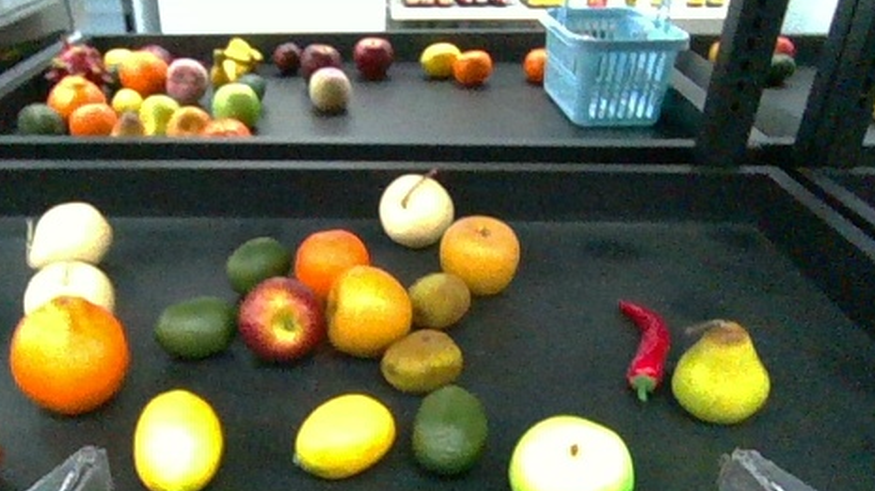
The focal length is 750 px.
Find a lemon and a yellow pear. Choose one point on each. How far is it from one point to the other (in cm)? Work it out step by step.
Lemon: at (177, 441), depth ~ 57.4 cm
Yellow pear: at (719, 373), depth ~ 64.9 cm
Offset in the image plane ~ 45.6 cm
Depth offset = 64.9 - 57.4 = 7.5 cm
Total distance = sqrt(offset in the image plane**2 + depth offset**2) = sqrt(45.6**2 + 7.5**2) = 46.2 cm
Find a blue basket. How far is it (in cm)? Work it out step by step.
Location: (616, 53)
Opposite edges: (546, 45), (687, 45)
Apparent size = 687 - 546 = 141 px
True size ~ 27.7 cm
Distance = focal length * true size / apparent size = 750 * 27.7 / 141 = 147.3 cm
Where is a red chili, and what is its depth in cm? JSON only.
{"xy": [646, 350], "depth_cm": 72.4}
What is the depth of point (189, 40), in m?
1.898
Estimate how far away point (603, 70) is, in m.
1.419
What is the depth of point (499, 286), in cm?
84.2
